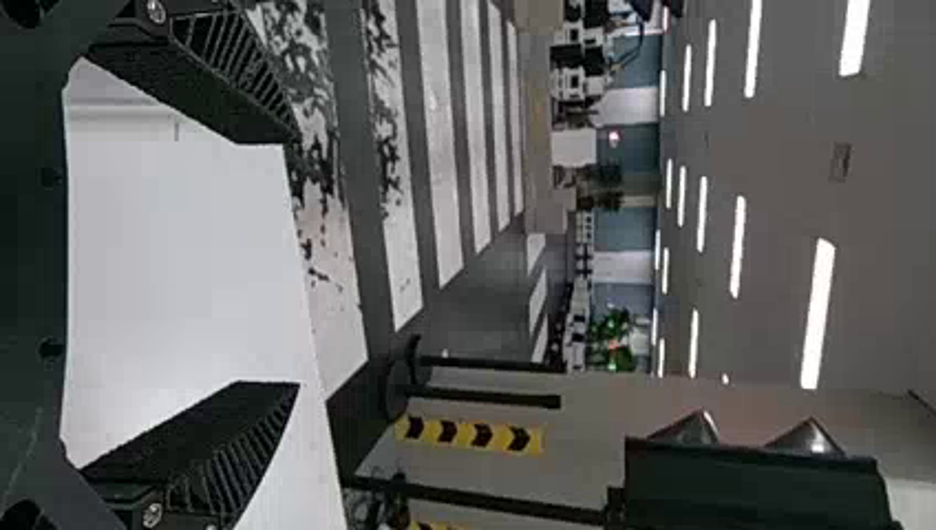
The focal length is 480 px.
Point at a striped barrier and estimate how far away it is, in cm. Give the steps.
Location: (515, 440)
Endpoints: (396, 427), (543, 443)
Size in pixels = √((543 - 396)² + (443 - 427)²) = 148 px
Actual size ≈ 79.2 cm
Distance from the camera = focal length × actual size / size in pixels = 480 × 79.2 / 148 = 256.9 cm
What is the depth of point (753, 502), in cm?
144.5
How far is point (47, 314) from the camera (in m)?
0.122
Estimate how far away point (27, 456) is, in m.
0.120
